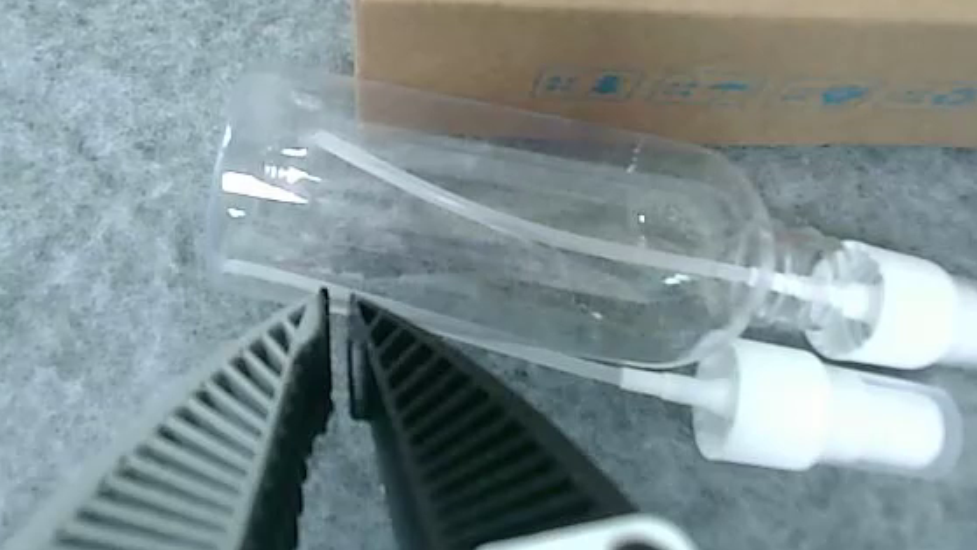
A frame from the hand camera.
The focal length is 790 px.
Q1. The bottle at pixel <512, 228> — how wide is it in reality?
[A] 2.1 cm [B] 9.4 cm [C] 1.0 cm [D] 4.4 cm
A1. D

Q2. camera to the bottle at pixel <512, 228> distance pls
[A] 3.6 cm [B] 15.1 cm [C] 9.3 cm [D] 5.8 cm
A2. B

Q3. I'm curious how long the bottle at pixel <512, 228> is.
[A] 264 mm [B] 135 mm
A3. B

